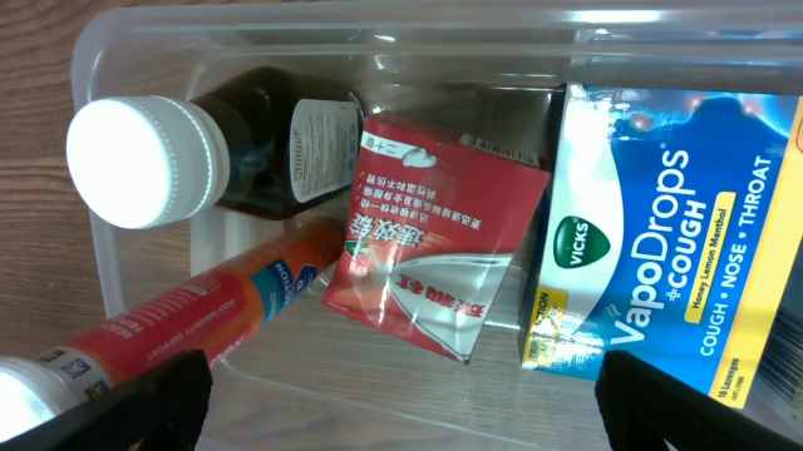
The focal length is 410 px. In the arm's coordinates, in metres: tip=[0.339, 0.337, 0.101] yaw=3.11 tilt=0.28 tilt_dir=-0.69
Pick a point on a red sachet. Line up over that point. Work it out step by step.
Red sachet: at (432, 251)
Where the gripper would land: (436, 270)
Error right in the picture ≈ -0.002 m
Error up in the picture ≈ 0.008 m
Picture right, in the arm's axes = (cos(yaw), sin(yaw)) = (cos(3.11), sin(3.11)) = (-1.000, 0.032)
Picture up, in the arm's axes = (-sin(yaw), cos(yaw)) = (-0.032, -1.000)
Move = error right × picture right + error up × picture up = -0.002 × (-1.000, 0.032) + 0.008 × (-0.032, -1.000) = (0.002, -0.008) m
New position = tip + move = (0.339, 0.337) + (0.002, -0.008) = (0.341, 0.329) m
Length of the move = √(0.002² + (-0.008)²) = 0.008 m
Already lined up (within 0.02 m)? 0.008 < 0.02, so yes
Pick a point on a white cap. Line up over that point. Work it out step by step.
White cap: at (138, 163)
Where the gripper would land: (436, 270)
Error right in the picture ≈ -0.056 m
Error up in the picture ≈ 0.048 m
Picture right, in the arm's axes = (cos(yaw), sin(yaw)) = (cos(3.11), sin(3.11)) = (-1.000, 0.032)
Picture up, in the arm's axes = (-sin(yaw), cos(yaw)) = (-0.032, -1.000)
Move = error right × picture right + error up × picture up = -0.056 × (-1.000, 0.032) + 0.048 × (-0.032, -1.000) = (0.054, -0.050) m
New position = tip + move = (0.339, 0.337) + (0.054, -0.050) = (0.393, 0.287) m
Length of the move = √(0.054² + (-0.050)²) = 0.074 m
Already lined up (within 0.02 m)? 0.074 ≥ 0.02, so no
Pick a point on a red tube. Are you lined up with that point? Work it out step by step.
Red tube: at (188, 318)
Where the gripper would land: (436, 270)
Error right in the picture ≈ -0.063 m
Error up in the picture ≈ 0.002 m
Picture right, in the arm's axes = (cos(yaw), sin(yaw)) = (cos(3.11), sin(3.11)) = (-1.000, 0.032)
Picture up, in the arm's axes = (-sin(yaw), cos(yaw)) = (-0.032, -1.000)
Move = error right × picture right + error up × picture up = -0.063 × (-1.000, 0.032) + 0.002 × (-0.032, -1.000) = (0.063, -0.004) m
New position = tip + move = (0.339, 0.337) + (0.063, -0.004) = (0.402, 0.333) m
Length of the move = √(0.063² + (-0.004)²) = 0.063 m
Lined up (within 0.02 m)? 0.063 ≥ 0.02, so no
